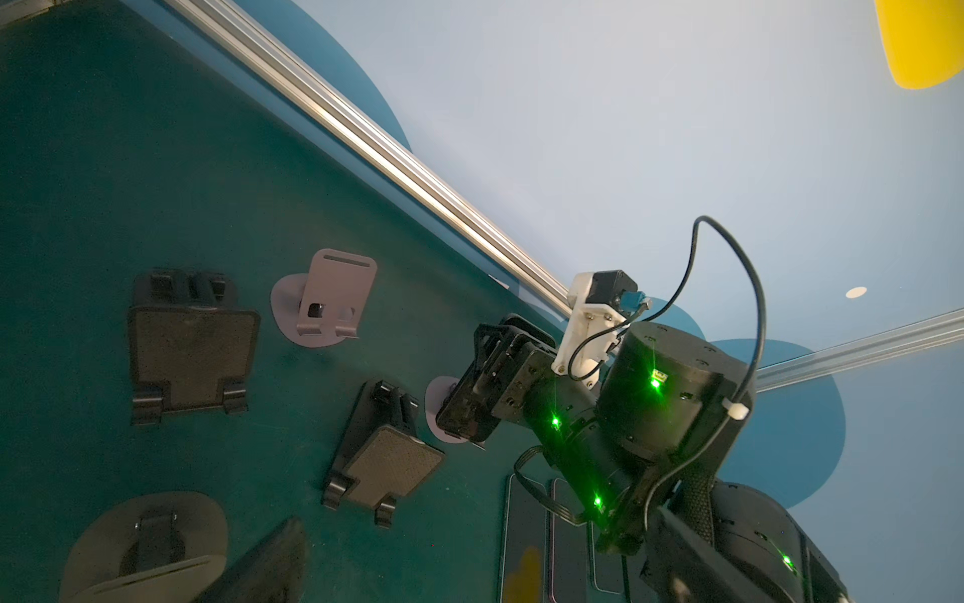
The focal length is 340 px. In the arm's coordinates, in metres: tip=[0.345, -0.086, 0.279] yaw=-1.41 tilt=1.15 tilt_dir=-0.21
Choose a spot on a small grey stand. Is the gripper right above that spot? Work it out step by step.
Small grey stand: pixel (319, 300)
Going straight down, the gripper lands at: (257, 550)
Error right in the picture ≈ -0.016 m, ignoring height (the point only appears right of the landing spot because of the viewpoint)
Error up in the picture ≈ 0.184 m
Picture right, in the arm's axes = (cos(yaw), sin(yaw)) = (cos(-1.41), sin(-1.41)) = (0.160, -0.987)
Picture up, in the arm's axes = (-sin(yaw), cos(yaw)) = (0.987, 0.160)
Move = error right · picture right + error up · picture up = -0.016 · (0.160, -0.987) + 0.184 · (0.987, 0.160) = (0.179, 0.045) m
New position = tip + move = (0.345, -0.086) + (0.179, 0.045) = (0.524, -0.041) m
Distance to move = √(0.179² + 0.045²) = 0.185 m
Lined up (within 0.02 m)? 0.185 ≥ 0.02, so no
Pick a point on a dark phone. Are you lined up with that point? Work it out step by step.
Dark phone: pixel (523, 532)
Going straight down, the gripper lands at: (257, 550)
Error right in the picture ≈ 0.303 m
Error up in the picture ≈ 0.019 m
Picture right, in the arm's axes = (cos(yaw), sin(yaw)) = (cos(-1.41), sin(-1.41)) = (0.160, -0.987)
Picture up, in the arm's axes = (-sin(yaw), cos(yaw)) = (0.987, 0.160)
Move = error right · picture right + error up · picture up = 0.303 · (0.160, -0.987) + 0.019 · (0.987, 0.160) = (0.067, -0.296) m
New position = tip + move = (0.345, -0.086) + (0.067, -0.296) = (0.412, -0.382) m
Distance to move = √(0.067² + (-0.296)²) = 0.303 m
Lined up (within 0.02 m)? 0.303 ≥ 0.02, so no
